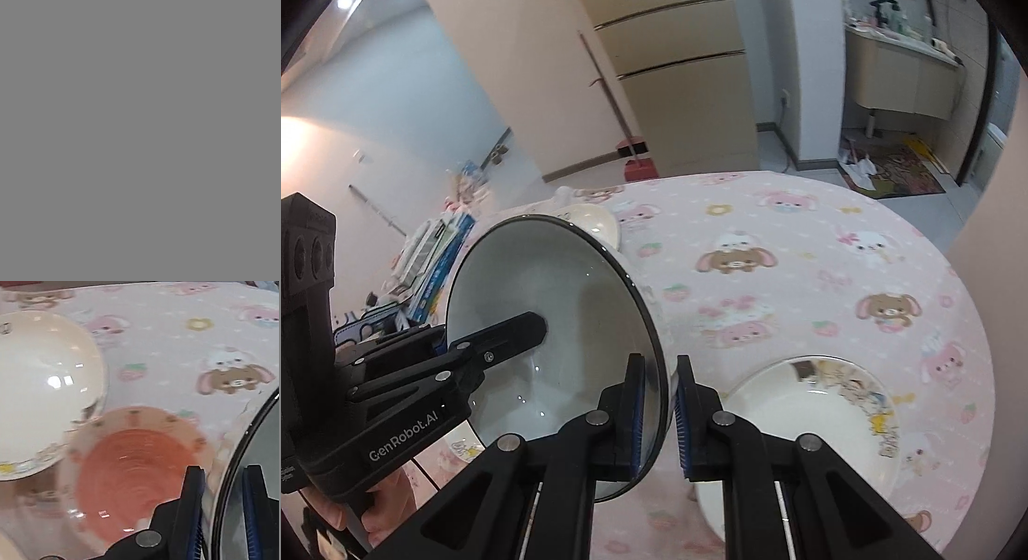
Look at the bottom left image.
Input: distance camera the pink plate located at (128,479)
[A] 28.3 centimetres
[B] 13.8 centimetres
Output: A
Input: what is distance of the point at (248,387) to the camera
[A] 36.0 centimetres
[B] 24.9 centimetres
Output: A
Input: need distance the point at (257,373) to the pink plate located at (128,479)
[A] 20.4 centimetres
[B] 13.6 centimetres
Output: A
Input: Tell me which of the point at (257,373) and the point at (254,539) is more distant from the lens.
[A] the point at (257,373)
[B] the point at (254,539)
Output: A
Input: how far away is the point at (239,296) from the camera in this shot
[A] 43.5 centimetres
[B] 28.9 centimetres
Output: A
